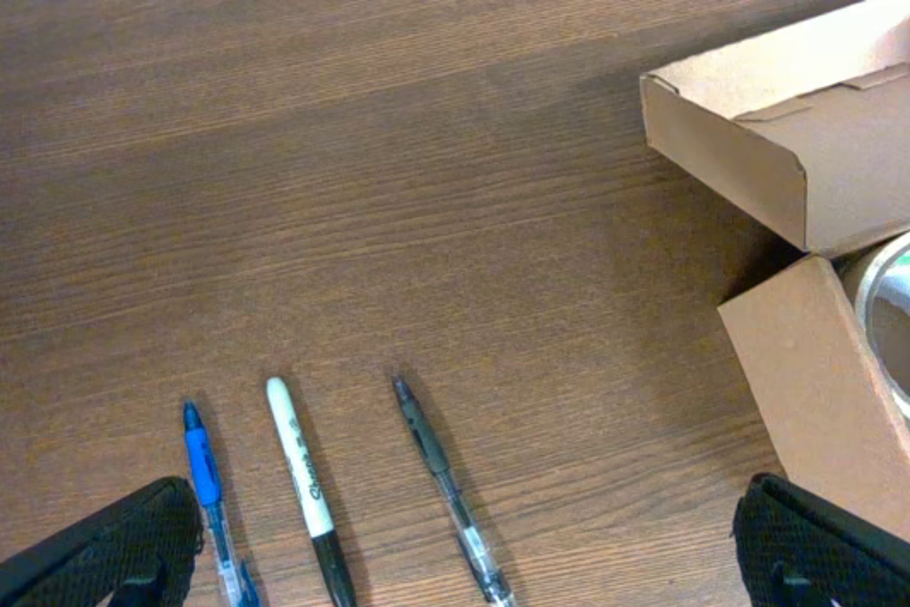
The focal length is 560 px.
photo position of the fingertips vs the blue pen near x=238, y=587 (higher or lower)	higher
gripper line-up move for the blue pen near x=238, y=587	left by 0.123 m / down by 0.182 m
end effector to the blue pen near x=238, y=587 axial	0.121 m
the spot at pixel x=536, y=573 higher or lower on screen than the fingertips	lower
